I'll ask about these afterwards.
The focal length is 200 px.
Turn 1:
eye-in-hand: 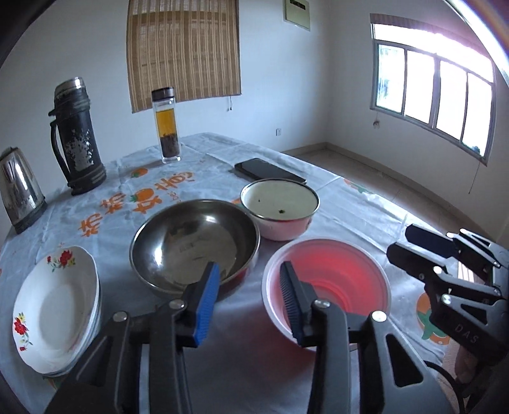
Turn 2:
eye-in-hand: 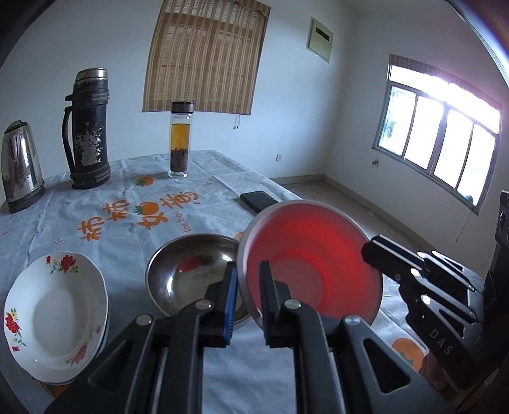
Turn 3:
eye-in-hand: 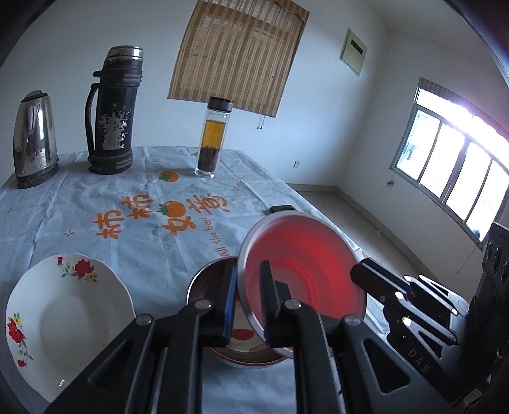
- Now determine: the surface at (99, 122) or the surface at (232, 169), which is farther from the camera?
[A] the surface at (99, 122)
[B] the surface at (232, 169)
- B
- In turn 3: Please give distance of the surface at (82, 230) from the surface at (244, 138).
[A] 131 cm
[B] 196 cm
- B
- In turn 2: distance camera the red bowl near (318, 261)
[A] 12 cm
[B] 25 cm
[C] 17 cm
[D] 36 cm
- C
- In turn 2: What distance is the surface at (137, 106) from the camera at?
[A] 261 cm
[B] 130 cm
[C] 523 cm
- B
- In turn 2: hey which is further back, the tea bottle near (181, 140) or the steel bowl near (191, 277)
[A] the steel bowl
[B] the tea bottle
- B
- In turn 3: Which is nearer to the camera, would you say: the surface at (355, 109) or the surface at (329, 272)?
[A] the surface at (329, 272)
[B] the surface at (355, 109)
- A
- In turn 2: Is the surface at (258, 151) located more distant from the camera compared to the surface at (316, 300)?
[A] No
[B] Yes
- B
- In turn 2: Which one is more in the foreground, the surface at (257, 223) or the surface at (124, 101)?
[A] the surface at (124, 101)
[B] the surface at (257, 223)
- B
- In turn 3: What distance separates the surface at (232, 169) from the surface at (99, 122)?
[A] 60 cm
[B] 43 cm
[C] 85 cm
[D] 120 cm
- B
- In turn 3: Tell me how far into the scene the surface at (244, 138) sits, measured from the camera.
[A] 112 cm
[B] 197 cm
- B
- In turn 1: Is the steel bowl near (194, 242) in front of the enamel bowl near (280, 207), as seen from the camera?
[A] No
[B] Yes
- B
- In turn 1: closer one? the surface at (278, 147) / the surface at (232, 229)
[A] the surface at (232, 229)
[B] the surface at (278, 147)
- A
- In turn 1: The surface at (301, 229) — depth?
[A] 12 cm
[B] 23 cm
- B
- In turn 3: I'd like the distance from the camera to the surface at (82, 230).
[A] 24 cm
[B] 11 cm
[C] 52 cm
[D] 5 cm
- A
